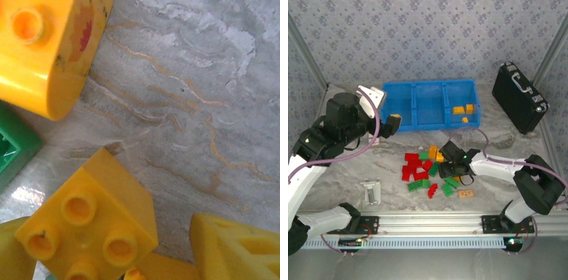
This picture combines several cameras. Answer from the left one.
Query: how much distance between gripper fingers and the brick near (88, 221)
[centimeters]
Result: Estimated at 3.5 centimeters.
